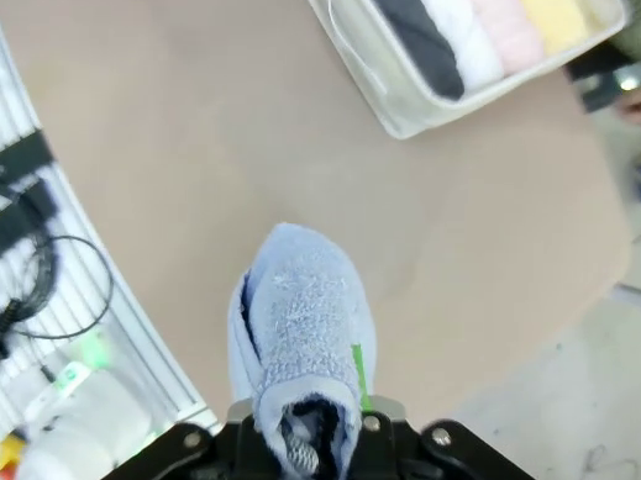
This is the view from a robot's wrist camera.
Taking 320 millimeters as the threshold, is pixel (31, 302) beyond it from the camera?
yes
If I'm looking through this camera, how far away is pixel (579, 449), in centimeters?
Somewhere near 165.9 centimeters.
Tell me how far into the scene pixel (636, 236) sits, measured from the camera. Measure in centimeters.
157.1 centimeters, roughly.
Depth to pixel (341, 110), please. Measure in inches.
Its depth is about 18.5 inches.
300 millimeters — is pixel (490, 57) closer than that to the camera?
no
